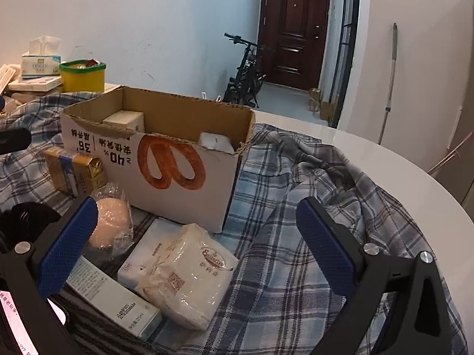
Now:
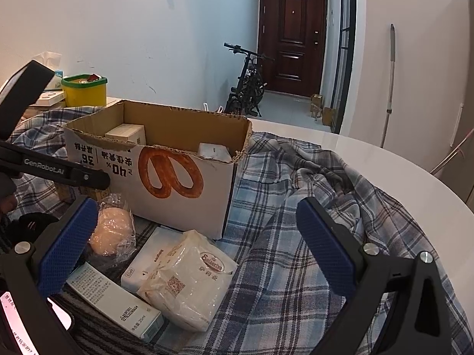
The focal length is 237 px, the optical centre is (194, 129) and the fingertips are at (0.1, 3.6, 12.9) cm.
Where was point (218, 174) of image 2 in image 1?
[221, 166]
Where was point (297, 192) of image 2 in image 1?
[298, 186]
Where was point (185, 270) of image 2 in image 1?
[185, 266]
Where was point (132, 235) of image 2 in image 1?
[130, 227]
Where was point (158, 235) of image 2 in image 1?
[157, 227]
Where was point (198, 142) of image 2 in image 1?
[199, 131]
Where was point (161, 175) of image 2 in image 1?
[161, 164]
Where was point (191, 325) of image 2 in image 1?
[191, 323]
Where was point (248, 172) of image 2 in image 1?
[249, 163]
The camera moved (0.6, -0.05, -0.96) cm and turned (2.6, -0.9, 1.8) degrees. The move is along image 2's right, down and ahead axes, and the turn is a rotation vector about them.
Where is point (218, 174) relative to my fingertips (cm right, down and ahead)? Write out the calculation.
Match in image 1: (221, 166)
Lens distortion: small
With the camera's turn undone = (221, 166) rotated by (-2.6, 0.9, -1.8) degrees = (226, 176)
Shift in x = 226 - 218 = 8 px, too small to triangulate
Depth: about 19.9 cm
Right of the camera = (x - centre x) * depth / focal length = (218 - 194) * 19.9 / 237 = 2.0 cm
Down from the camera = (y - centre y) * depth / focal length = (174 - 129) * 19.9 / 237 = 3.8 cm
From the fingertips = (right, down, depth) - fingertips = (2.0, 3.8, 19.9) - (0.1, 3.6, 12.9) = (1.9, 0.2, 7.0) cm
Would the fingertips close on that exact spot? no
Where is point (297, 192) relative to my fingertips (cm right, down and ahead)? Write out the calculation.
Match in image 1: (298, 186)
Lens distortion: too large to triangulate
Depth: about 26.9 cm
Right of the camera: about 12.9 cm
Down from the camera: about 7.9 cm
From the fingertips = (right, down, depth) - fingertips = (12.9, 7.9, 26.9) - (0.1, 3.6, 12.9) = (12.8, 4.3, 14.0) cm
Would the fingertips close on that exact spot? no
